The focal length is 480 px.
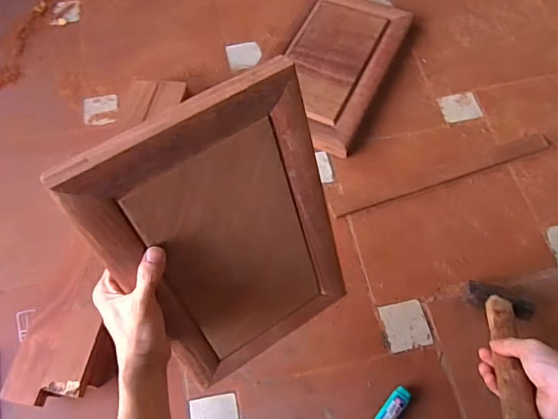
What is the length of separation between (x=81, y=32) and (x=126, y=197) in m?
0.794

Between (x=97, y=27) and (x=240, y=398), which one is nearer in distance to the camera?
(x=240, y=398)

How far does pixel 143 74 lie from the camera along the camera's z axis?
97.6cm

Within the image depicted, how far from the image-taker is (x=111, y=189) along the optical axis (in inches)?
15.79

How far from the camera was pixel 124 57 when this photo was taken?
1004 millimetres

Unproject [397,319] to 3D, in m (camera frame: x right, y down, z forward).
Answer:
(0.180, 0.166, 0.726)

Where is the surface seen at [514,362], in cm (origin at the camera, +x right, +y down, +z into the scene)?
(27.4, 17.8, 55.8)

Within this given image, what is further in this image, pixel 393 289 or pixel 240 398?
pixel 393 289

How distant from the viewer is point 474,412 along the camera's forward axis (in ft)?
2.175

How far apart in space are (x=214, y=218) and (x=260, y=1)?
0.741 meters

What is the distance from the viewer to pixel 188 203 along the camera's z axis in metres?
0.455

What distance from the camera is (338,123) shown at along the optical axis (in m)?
0.860

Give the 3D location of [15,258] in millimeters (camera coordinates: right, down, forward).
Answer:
(-441, 82, 795)

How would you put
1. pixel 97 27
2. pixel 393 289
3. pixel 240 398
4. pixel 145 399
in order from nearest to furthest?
pixel 145 399
pixel 240 398
pixel 393 289
pixel 97 27

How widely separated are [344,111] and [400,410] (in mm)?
502

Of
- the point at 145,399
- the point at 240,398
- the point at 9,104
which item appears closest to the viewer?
the point at 145,399

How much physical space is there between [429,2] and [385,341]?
739 mm

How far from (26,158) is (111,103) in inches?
7.39

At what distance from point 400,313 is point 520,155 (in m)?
0.373

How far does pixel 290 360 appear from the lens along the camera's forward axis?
701 millimetres

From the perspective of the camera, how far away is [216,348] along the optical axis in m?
0.592

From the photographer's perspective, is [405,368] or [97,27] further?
[97,27]

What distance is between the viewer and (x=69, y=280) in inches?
27.30
